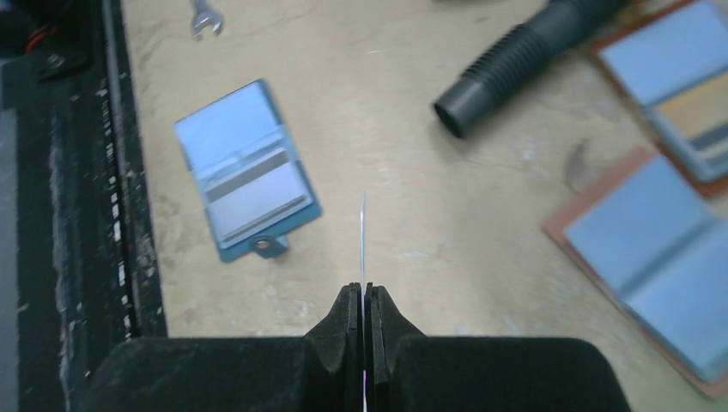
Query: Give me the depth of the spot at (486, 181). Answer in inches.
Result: 12.6 in.
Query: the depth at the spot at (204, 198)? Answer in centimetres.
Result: 35.4 cm.
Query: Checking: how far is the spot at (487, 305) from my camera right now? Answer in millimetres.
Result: 296 mm.
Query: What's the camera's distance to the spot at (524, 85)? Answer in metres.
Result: 0.310 m.
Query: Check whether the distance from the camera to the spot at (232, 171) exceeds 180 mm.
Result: Yes.
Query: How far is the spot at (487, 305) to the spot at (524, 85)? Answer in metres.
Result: 0.185 m.
